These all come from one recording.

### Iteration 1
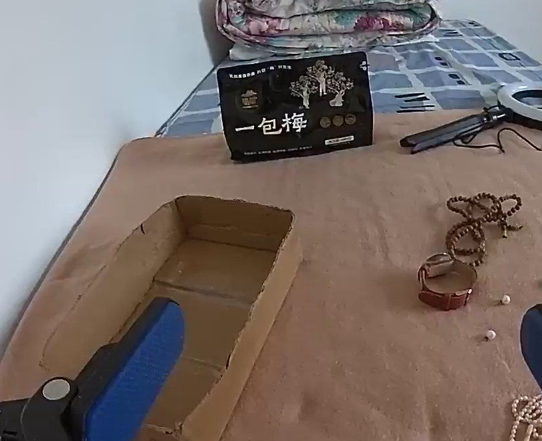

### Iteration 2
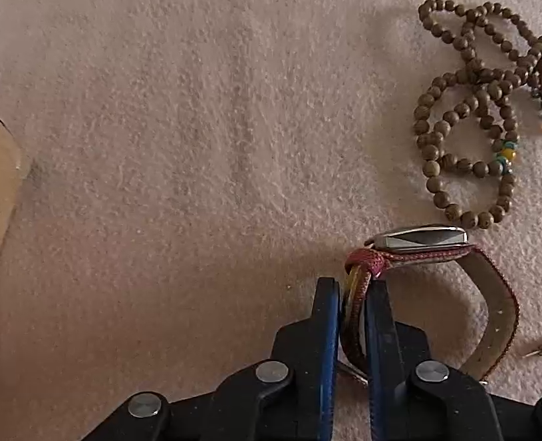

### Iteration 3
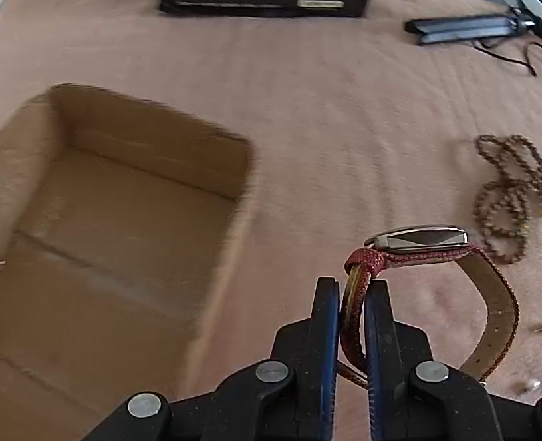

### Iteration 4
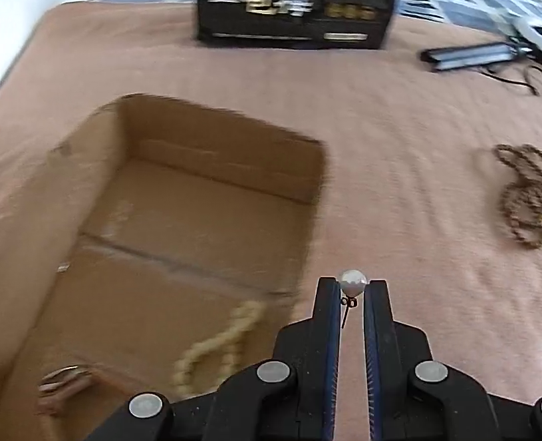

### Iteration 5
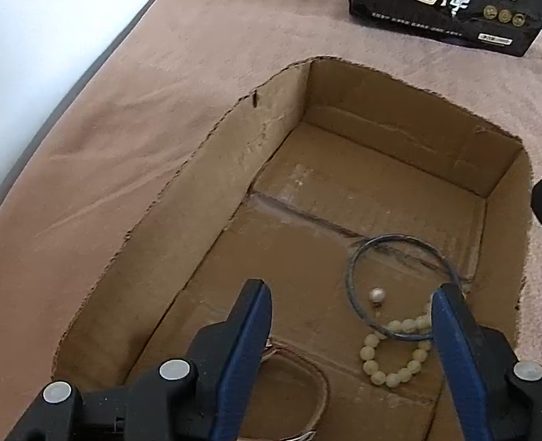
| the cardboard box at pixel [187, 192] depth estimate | 0.210 meters |
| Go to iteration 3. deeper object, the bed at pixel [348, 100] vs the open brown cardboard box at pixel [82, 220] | the bed |
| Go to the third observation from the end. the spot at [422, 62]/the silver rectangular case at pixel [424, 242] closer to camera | the silver rectangular case at pixel [424, 242] |
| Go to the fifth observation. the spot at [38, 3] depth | 0.259 meters |
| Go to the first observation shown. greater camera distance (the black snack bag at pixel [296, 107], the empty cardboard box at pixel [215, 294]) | the black snack bag |
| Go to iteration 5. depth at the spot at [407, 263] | 0.239 meters |
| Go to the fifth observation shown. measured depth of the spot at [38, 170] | 0.274 meters |
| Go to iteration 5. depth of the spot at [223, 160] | 0.234 meters |
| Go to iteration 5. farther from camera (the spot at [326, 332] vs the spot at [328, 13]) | the spot at [328, 13] |
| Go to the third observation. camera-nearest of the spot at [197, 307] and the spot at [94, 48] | the spot at [197, 307] |
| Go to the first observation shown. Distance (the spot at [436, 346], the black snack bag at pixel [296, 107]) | 0.420 meters |
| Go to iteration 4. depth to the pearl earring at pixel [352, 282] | 0.122 meters |
